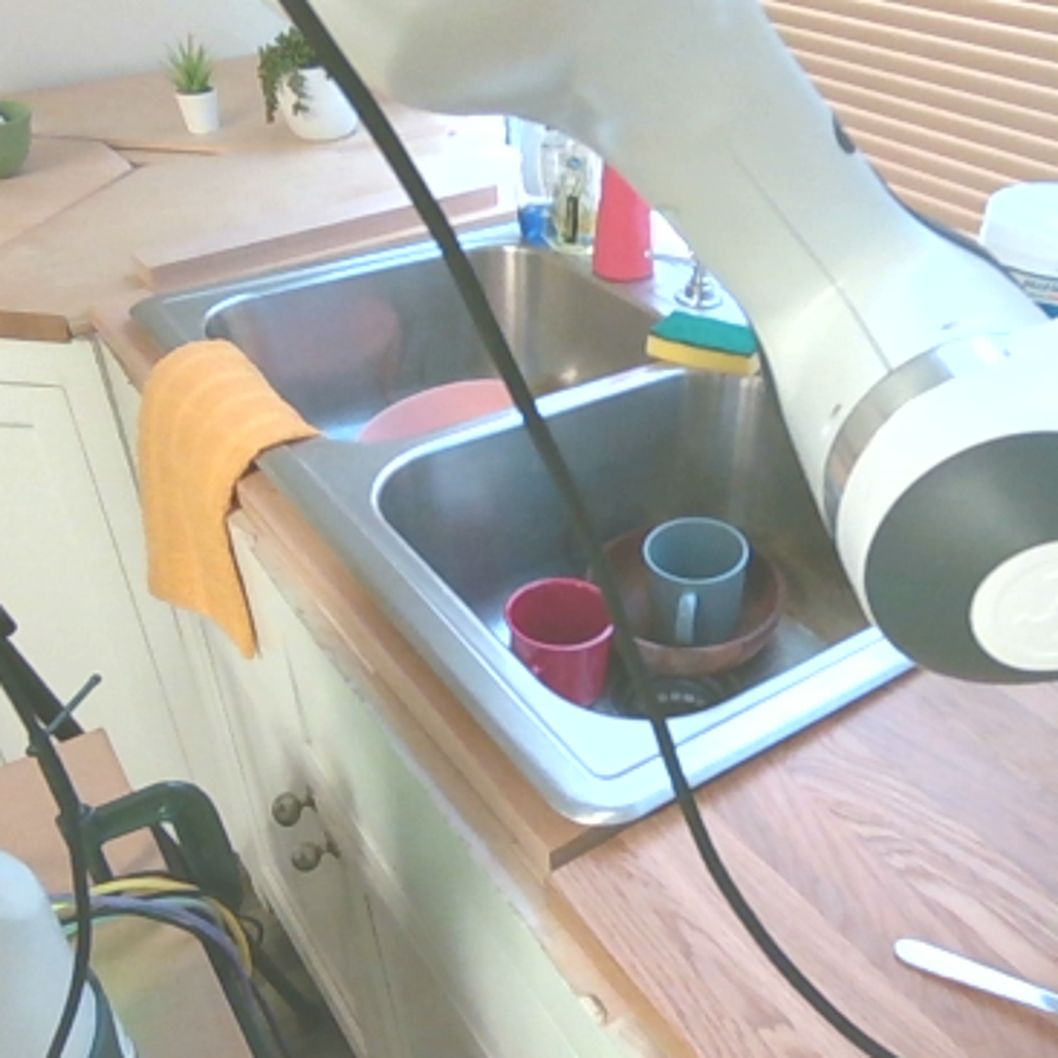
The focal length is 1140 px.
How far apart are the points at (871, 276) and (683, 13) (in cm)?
13.3
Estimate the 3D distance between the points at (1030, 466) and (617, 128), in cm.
15.0
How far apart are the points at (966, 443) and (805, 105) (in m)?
0.124
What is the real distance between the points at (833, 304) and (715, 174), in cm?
6.3
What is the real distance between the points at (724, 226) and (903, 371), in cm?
7.9
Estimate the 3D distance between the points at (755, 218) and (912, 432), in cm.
9.8
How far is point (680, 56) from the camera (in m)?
0.309
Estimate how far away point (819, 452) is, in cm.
36.3
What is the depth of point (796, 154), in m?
0.354
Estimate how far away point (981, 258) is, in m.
0.394
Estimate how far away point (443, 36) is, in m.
0.226
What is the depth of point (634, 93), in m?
0.312
